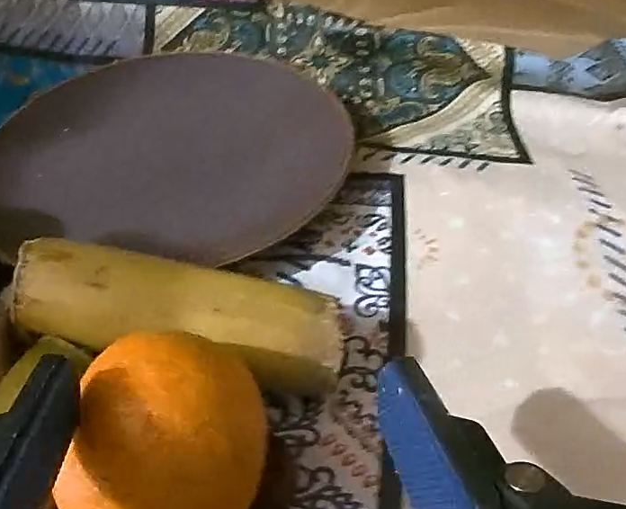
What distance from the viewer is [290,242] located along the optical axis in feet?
0.784

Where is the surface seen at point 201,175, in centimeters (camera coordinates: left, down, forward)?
(5.4, -3.9, 26.8)

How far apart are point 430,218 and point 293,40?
0.551 feet

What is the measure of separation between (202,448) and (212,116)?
8.91 inches

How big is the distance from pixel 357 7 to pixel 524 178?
16.1 centimetres

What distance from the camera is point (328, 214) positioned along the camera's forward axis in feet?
0.825

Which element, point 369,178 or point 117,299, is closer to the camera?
point 117,299

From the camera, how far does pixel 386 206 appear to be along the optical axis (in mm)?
256

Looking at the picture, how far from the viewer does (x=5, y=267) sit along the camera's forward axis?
8.90 inches

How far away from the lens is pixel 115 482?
0.107m

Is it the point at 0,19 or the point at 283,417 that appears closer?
the point at 283,417

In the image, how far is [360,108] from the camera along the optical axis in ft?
1.108

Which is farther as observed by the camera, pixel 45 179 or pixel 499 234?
pixel 45 179

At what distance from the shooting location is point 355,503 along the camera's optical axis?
15.3 cm

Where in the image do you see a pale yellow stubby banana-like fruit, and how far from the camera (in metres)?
(177,310), 0.162 metres

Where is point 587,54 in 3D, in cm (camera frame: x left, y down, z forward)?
(-17.7, -12.1, 30.3)

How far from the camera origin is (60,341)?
162 millimetres

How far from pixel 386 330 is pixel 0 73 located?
11.76 inches
